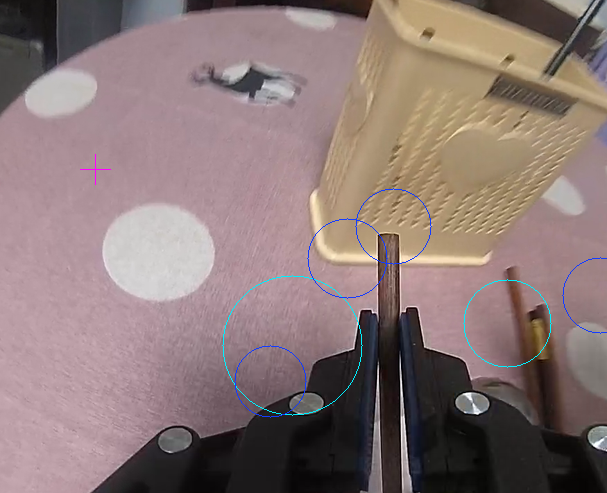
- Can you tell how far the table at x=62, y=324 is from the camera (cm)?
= 20.2
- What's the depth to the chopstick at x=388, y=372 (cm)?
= 11.4
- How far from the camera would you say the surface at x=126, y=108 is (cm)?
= 31.4
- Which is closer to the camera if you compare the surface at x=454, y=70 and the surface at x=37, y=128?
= surface at x=454, y=70
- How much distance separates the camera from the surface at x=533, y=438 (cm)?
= 6.4
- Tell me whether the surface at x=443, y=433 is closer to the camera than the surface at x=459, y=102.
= yes
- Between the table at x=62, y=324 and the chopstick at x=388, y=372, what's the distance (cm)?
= 17.9
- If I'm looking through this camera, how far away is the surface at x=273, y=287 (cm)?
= 24.7
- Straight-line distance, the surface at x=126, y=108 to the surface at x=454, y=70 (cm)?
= 26.4
